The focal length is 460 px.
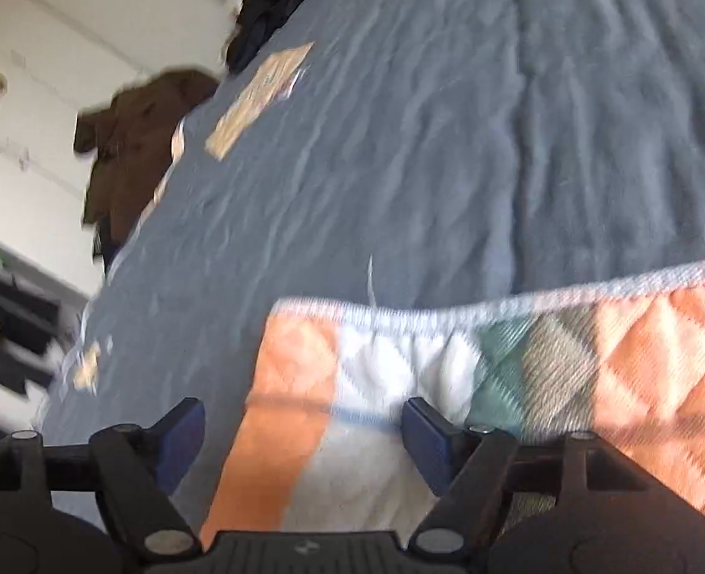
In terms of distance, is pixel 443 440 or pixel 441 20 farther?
pixel 441 20

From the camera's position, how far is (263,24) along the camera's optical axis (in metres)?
0.764

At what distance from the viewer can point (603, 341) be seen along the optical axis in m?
0.101

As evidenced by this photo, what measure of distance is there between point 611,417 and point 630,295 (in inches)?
1.22

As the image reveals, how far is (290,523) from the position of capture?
142 mm

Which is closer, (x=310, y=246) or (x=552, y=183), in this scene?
(x=552, y=183)

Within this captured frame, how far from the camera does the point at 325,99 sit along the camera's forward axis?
14.42 inches

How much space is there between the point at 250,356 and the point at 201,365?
55 mm

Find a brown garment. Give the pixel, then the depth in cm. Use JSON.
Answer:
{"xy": [135, 138], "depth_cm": 92.4}

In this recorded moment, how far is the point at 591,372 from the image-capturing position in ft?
0.328

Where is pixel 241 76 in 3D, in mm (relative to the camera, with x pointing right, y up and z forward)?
(-194, 383, 762)

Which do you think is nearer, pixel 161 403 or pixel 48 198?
pixel 161 403

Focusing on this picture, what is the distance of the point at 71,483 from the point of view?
0.075 meters

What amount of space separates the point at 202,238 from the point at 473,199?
0.926 ft

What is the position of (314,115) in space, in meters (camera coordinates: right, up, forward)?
(-0.029, 0.142, 0.363)

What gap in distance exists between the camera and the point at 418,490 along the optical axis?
11.7 cm

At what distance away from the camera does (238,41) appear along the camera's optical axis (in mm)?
860

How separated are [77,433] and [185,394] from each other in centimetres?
25.5
